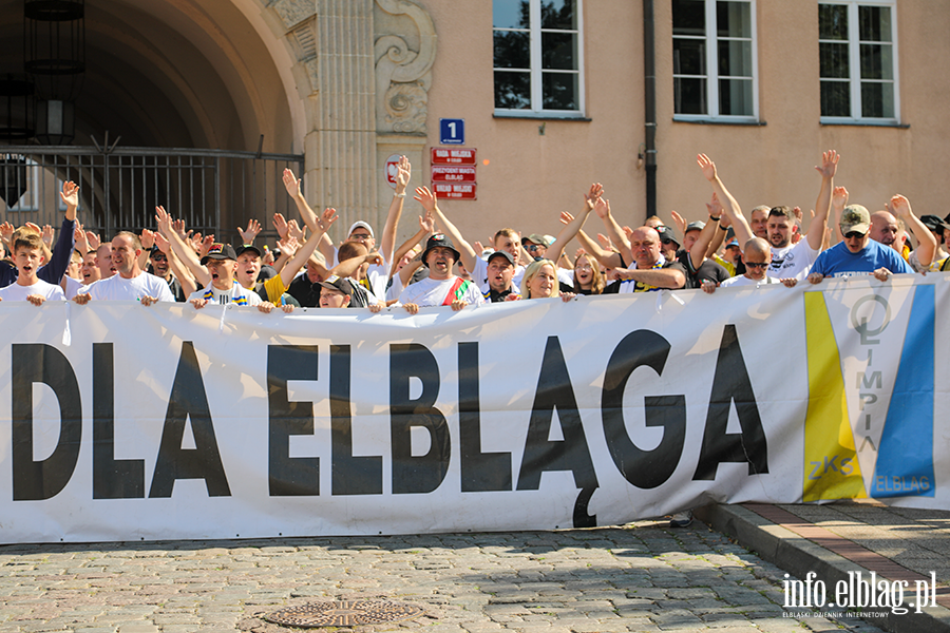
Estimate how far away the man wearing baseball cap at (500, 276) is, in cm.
810.2
